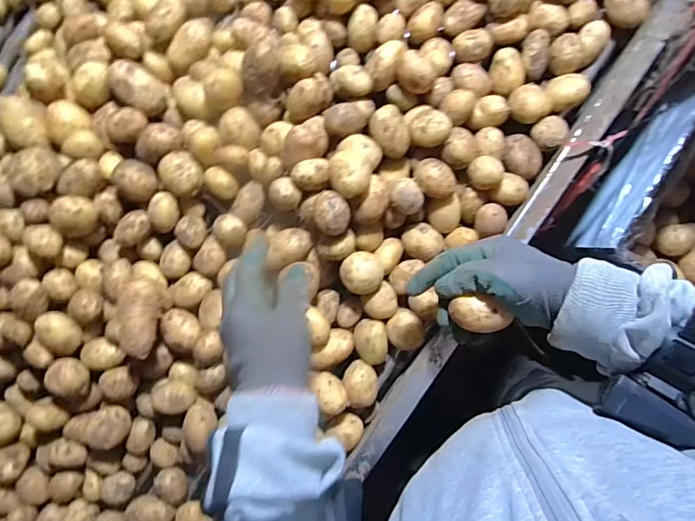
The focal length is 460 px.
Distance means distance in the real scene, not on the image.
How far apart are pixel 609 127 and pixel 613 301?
0.259 m

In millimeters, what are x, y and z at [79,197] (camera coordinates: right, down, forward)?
(-316, -74, 559)

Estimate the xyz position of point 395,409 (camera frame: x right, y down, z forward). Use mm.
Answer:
(56, 175, 534)

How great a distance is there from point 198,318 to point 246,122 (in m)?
0.243

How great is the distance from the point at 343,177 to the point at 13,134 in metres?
0.385

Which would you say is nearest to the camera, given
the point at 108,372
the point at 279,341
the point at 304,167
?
the point at 279,341

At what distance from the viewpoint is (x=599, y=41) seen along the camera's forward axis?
1.837 feet

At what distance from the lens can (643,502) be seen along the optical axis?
0.785 ft

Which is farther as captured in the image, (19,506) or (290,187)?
(19,506)

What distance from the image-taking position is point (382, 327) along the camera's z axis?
21.70 inches

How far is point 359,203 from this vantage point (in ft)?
1.692

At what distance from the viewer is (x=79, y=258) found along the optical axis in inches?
23.15

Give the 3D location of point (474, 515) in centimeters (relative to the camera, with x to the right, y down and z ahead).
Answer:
(8.1, 16.1, 28.6)

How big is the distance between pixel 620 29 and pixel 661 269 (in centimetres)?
37.6

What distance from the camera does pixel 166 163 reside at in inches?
21.74

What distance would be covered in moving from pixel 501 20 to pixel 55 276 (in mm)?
616

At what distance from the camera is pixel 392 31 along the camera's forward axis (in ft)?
1.939

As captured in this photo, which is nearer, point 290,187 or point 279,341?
point 279,341

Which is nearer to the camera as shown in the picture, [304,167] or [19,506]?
[304,167]

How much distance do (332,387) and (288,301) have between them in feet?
0.512

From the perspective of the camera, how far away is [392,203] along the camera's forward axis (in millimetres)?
533

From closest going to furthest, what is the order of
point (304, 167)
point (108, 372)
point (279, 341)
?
point (279, 341)
point (304, 167)
point (108, 372)

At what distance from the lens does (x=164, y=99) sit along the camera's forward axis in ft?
1.924
